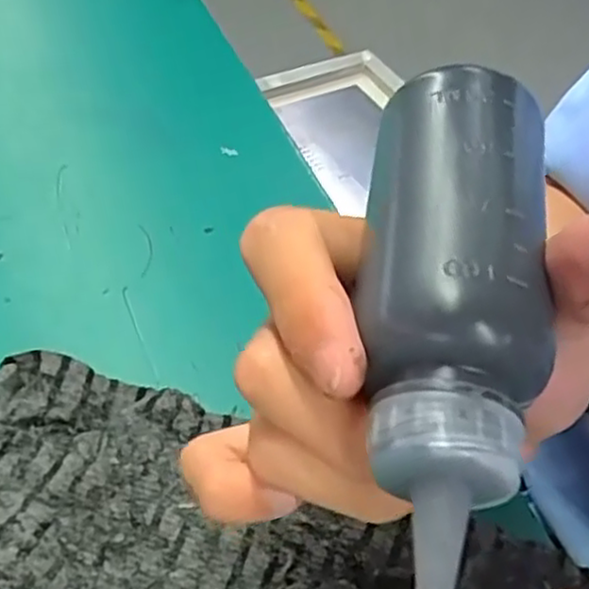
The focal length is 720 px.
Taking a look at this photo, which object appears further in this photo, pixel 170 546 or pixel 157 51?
pixel 157 51

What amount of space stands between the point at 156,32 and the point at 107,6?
3.9 cm

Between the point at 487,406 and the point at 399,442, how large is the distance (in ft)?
0.058

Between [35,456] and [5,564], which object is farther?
[35,456]

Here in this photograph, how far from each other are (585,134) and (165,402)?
0.243m

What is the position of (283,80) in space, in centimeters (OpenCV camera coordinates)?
(-1.6, -31.4, 104.7)

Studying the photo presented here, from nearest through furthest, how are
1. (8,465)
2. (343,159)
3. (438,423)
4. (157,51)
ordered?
(438,423)
(8,465)
(157,51)
(343,159)

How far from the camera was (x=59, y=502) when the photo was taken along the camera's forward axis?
259 mm

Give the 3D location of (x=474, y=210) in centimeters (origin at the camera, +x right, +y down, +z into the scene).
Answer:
(3.7, -1.7, 14.7)

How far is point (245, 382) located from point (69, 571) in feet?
0.412

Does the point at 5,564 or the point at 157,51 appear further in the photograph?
the point at 157,51

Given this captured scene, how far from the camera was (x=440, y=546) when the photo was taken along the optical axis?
0.426ft

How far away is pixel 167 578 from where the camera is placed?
24.7 cm

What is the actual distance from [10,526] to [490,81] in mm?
205

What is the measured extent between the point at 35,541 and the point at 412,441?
165mm

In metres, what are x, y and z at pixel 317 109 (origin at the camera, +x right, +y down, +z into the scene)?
(0.034, -0.272, 1.050)

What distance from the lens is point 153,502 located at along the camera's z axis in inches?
10.27

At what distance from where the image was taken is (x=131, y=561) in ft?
0.824

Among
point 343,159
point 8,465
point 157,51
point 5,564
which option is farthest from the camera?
point 343,159

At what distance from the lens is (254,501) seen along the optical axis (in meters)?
0.184

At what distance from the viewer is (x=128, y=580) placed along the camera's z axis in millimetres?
248

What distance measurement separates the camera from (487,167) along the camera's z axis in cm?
15.5

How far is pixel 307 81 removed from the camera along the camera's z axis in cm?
106.2
